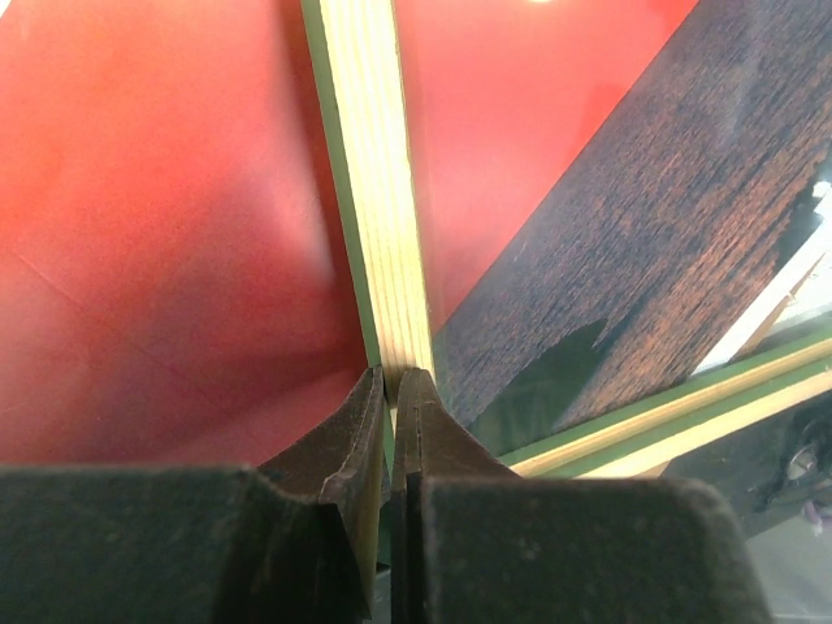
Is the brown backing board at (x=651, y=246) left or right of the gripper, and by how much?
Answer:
Right: 95 millimetres.
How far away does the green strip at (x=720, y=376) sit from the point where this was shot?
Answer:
246 millimetres.
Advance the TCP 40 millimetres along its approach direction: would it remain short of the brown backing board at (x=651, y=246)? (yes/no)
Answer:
Yes.
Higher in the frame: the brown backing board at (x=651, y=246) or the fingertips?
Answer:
The brown backing board at (x=651, y=246).
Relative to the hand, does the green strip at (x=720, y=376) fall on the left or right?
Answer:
Right.
